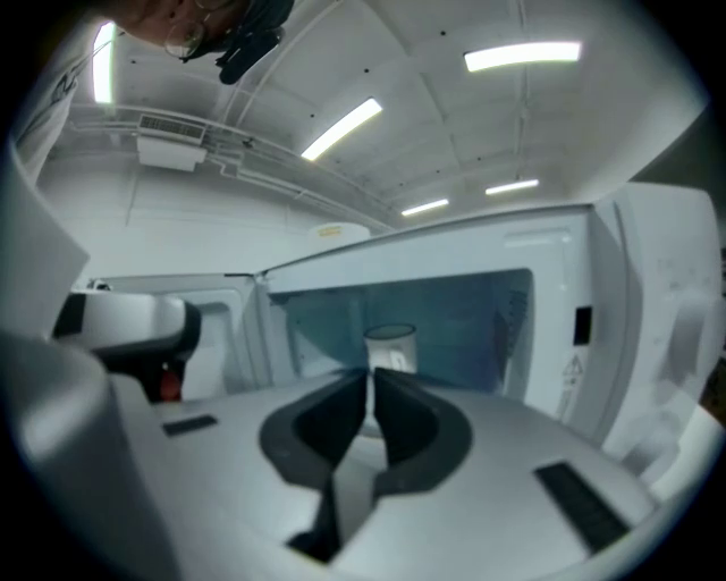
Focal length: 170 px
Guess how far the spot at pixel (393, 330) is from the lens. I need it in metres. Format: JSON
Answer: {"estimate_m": 0.26}
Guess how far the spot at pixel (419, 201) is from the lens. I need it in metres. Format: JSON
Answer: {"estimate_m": 5.01}
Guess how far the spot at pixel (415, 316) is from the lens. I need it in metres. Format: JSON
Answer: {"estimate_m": 0.38}
